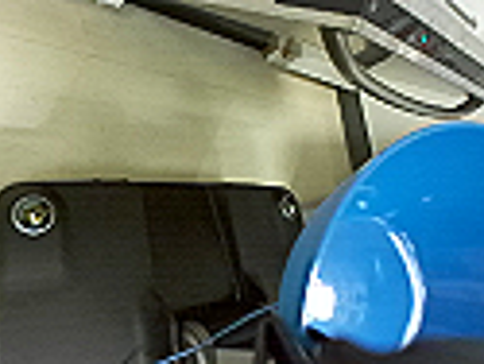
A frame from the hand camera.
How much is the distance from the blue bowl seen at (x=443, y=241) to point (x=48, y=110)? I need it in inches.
about 33.9 inches

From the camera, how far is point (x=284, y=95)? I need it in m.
about 1.417 meters

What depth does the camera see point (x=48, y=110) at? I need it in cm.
about 81.2 centimeters

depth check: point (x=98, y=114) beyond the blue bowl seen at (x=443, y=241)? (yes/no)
yes

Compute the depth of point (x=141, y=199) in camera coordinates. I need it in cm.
about 59.6 centimeters

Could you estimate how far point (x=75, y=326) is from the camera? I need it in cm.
about 47.9 centimeters

